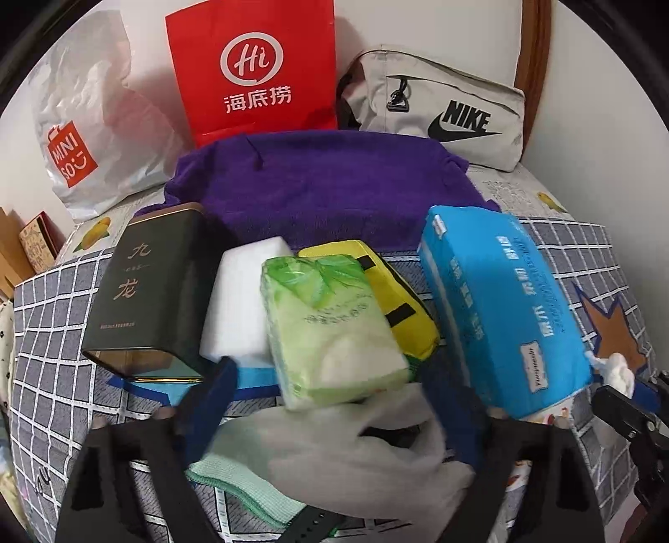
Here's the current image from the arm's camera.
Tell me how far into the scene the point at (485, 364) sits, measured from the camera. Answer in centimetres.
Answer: approximately 11.4 cm
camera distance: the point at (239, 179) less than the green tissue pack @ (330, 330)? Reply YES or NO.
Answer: NO
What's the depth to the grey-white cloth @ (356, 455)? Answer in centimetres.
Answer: approximately 8.6 cm
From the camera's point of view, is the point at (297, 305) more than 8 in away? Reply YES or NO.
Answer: NO
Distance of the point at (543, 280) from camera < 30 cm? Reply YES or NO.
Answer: YES
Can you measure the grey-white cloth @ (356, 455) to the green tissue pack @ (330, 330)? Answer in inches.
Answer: approximately 2.1 in
